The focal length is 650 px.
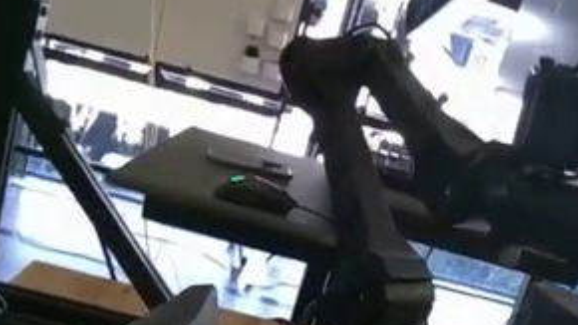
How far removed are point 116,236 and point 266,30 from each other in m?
2.503

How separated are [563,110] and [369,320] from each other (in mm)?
239

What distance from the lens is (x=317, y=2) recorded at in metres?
2.967

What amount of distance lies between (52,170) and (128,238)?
0.091m

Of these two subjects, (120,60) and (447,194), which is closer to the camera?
(447,194)

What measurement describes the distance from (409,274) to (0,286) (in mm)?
381

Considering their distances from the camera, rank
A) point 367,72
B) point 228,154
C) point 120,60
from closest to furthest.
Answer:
point 367,72
point 228,154
point 120,60

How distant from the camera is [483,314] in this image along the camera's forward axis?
347.7 centimetres

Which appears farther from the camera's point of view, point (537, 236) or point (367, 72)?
point (367, 72)

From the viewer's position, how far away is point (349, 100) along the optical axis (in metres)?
0.658

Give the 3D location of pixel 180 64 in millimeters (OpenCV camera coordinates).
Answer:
(-493, -445, 3043)

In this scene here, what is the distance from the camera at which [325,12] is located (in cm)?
299.4

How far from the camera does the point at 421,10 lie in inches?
116.96

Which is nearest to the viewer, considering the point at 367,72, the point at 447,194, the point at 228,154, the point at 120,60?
the point at 447,194

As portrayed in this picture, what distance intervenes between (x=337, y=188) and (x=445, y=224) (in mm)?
133

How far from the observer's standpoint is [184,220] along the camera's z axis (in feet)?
3.207

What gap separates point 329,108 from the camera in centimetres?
65.5

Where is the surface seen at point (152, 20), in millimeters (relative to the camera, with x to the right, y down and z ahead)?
(-610, -634, 3001)

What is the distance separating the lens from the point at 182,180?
3.435 ft

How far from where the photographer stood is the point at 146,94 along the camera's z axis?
3.119m

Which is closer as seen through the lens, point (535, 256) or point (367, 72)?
point (535, 256)

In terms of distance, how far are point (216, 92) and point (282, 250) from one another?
2187 millimetres

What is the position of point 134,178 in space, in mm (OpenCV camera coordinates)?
(-233, 26, 999)
